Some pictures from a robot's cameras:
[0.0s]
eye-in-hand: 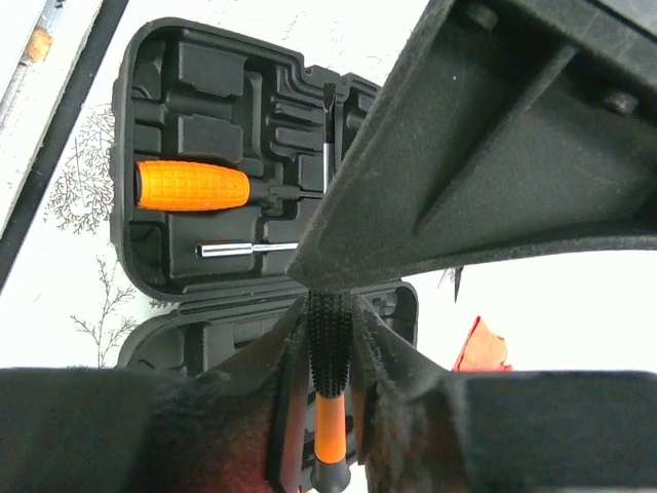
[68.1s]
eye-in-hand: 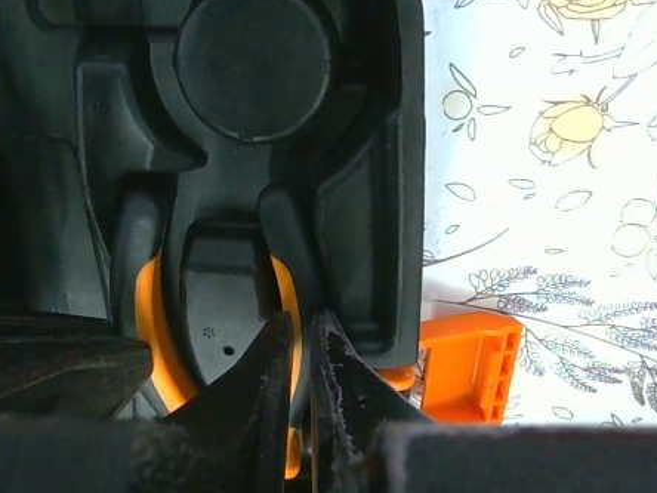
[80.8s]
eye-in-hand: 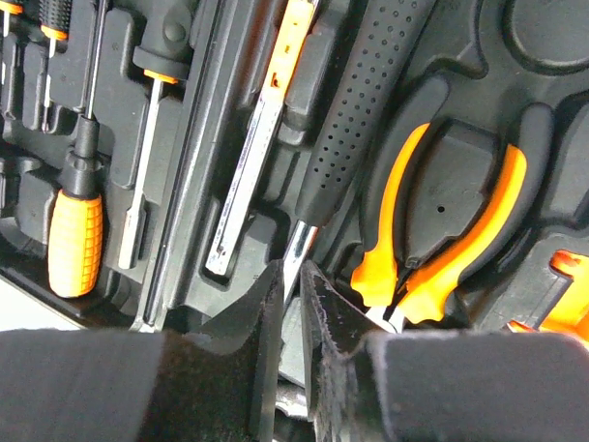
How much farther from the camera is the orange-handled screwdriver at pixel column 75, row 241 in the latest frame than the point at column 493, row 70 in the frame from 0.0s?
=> 5.0 in
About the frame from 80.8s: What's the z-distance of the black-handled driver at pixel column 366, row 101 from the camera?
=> 5.3 in
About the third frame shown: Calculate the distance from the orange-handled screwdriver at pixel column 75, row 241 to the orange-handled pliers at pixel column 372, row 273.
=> 6.3 in
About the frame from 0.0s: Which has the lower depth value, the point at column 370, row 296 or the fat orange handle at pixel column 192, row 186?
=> the fat orange handle at pixel column 192, row 186
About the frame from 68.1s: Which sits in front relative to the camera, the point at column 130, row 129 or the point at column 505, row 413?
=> the point at column 130, row 129
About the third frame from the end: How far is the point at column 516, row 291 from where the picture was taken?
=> 24.7 in
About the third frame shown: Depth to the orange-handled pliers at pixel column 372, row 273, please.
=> 6.2 in
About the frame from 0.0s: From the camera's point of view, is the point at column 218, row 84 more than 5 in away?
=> yes
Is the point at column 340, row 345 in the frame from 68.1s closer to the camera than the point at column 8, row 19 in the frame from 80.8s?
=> yes
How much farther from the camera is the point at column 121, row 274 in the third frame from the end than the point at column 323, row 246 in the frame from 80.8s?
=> 1.4 in
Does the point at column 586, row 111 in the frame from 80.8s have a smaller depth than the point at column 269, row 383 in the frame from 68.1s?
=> no
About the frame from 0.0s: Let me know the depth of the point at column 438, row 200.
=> 3.5 in
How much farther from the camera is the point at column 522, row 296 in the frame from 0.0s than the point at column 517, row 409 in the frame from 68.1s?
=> 18.1 in
